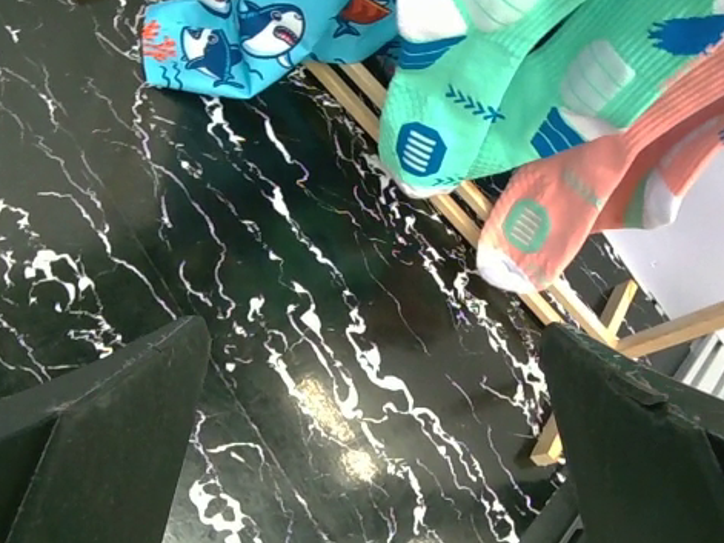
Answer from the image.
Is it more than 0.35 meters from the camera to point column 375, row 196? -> Yes.
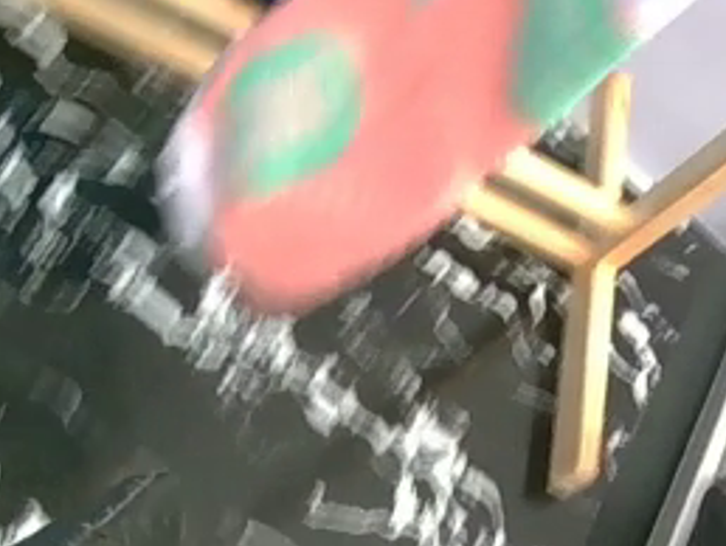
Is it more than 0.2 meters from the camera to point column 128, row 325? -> Yes.
